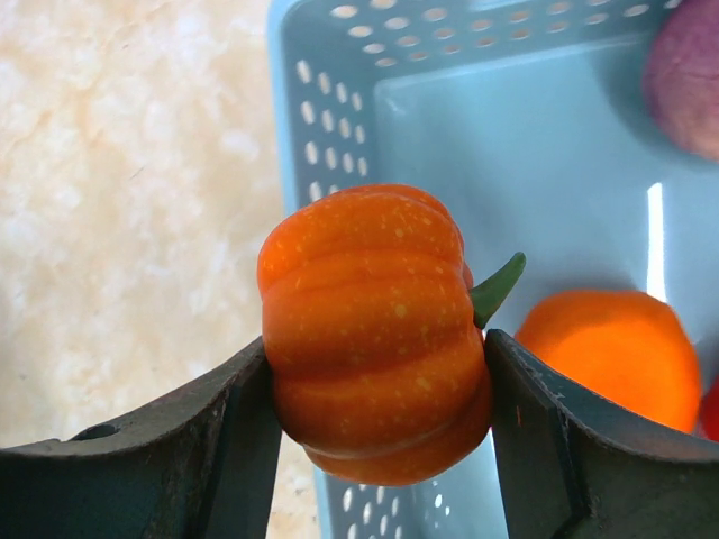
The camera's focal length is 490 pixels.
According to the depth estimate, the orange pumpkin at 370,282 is 10.7 cm from the camera.
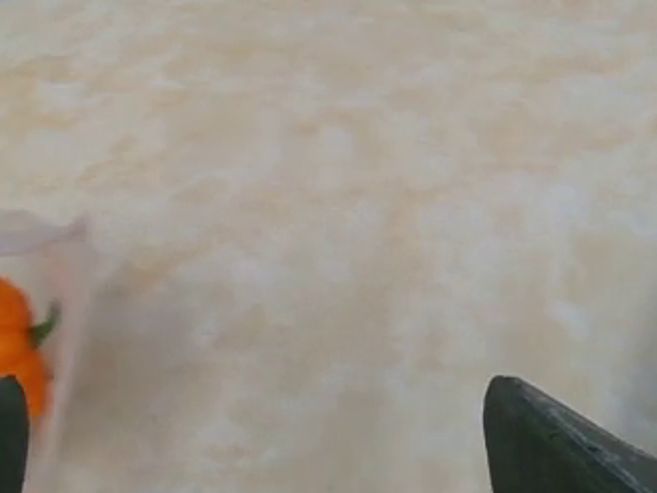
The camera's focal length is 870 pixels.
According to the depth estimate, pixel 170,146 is 56.2 cm from the camera.
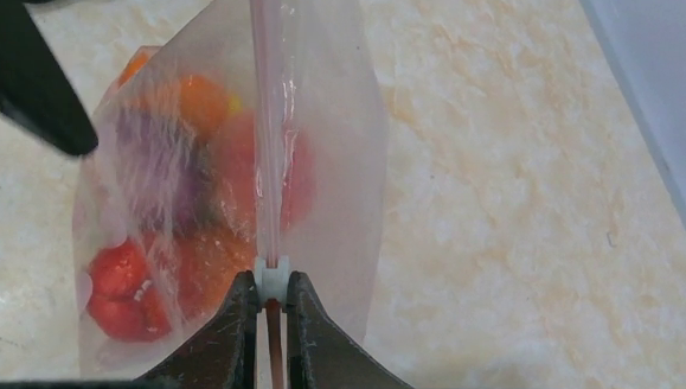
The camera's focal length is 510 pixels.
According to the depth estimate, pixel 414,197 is 45.3 cm from the camera.
